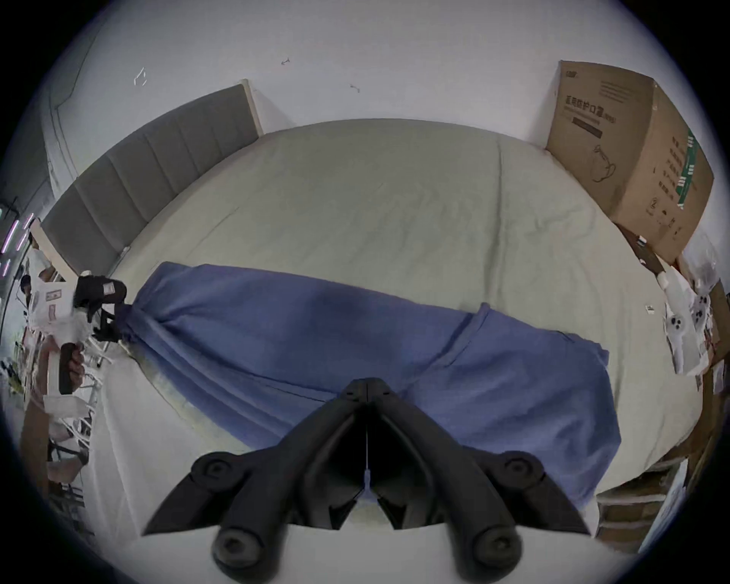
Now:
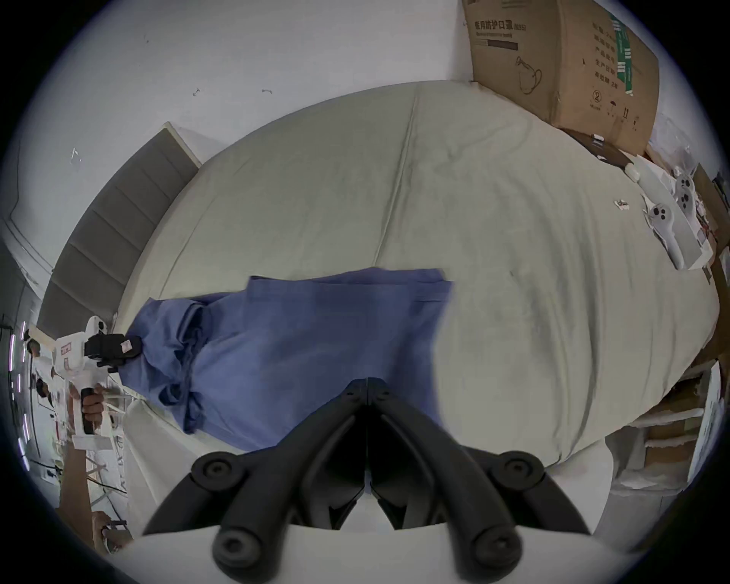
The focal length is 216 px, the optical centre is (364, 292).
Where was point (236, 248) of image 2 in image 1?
[314, 237]
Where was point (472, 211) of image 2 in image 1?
[554, 287]
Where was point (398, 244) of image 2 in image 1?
[499, 298]
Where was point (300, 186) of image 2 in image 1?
[395, 199]
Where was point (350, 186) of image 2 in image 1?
[452, 221]
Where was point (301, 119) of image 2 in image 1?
[383, 129]
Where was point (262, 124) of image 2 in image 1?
[337, 118]
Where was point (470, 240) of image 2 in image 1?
[552, 312]
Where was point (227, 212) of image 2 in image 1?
[301, 193]
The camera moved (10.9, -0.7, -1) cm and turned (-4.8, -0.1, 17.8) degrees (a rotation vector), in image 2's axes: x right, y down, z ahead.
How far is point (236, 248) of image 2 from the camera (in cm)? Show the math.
Match in image 1: (314, 237)
Lens distortion: too large to triangulate
Depth by eye ≈ 30.1 cm
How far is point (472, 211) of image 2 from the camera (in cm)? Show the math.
Match in image 1: (554, 287)
Lens distortion: too large to triangulate
Depth by eye ≈ 21.8 cm
